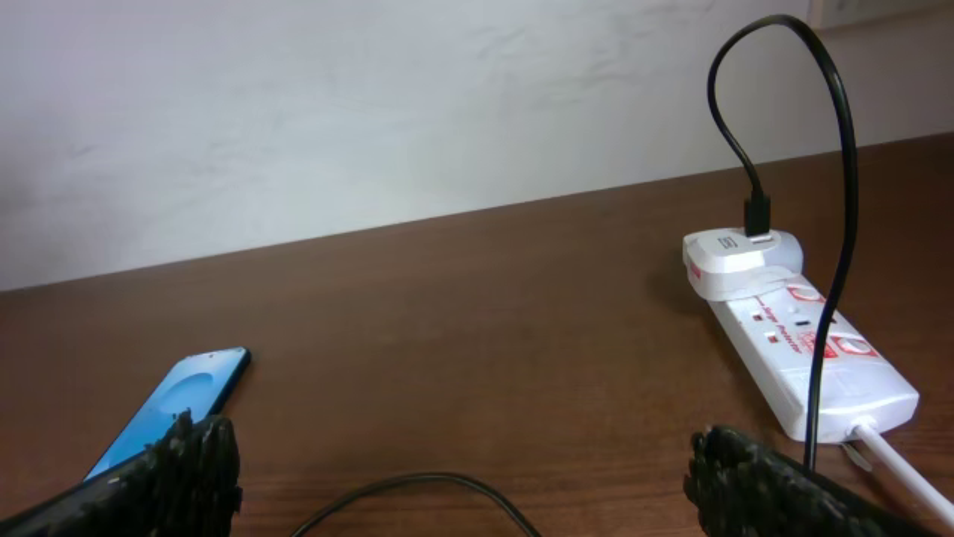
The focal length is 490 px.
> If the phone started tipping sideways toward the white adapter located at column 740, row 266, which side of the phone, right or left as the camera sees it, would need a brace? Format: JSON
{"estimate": "right"}
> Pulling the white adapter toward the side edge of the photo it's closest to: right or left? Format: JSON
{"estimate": "right"}
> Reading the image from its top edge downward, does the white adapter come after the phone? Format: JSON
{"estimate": "no"}
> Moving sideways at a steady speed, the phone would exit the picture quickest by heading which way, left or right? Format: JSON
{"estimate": "left"}
